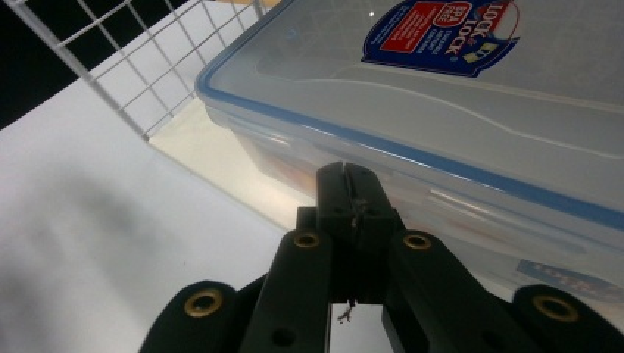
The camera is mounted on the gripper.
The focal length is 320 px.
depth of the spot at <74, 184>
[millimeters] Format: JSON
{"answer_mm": 267}

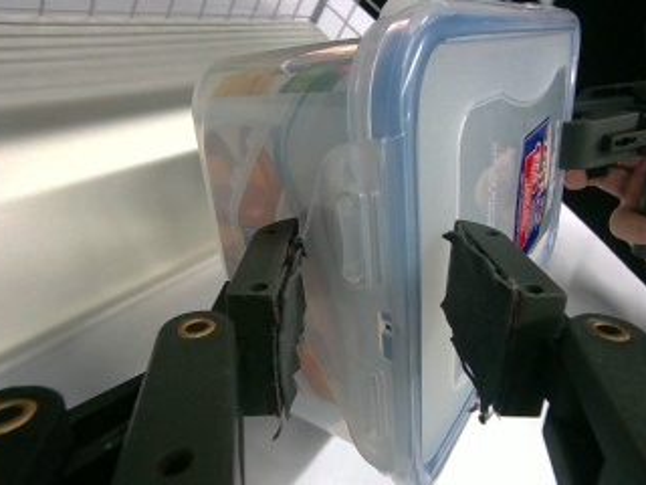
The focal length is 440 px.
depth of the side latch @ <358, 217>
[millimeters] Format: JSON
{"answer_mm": 95}

